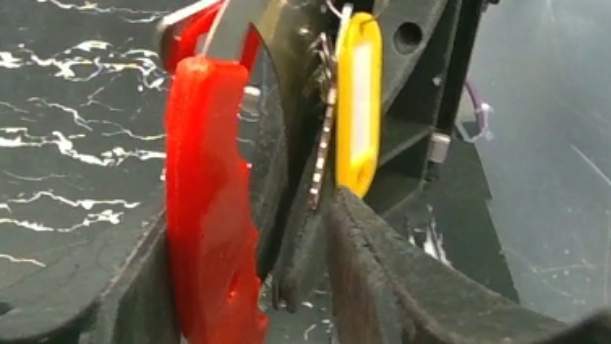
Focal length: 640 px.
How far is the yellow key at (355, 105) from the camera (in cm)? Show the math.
Real size ≈ 1.1 cm
Edge pixels: (338, 105), (380, 105)
Size in pixels = 380 - 338 = 42 px
Depth = focal length · real size / size in pixels = 640 · 1.1 / 42 = 16.8 cm
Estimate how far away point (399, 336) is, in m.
0.071
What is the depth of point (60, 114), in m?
0.493
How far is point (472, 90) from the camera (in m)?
0.623
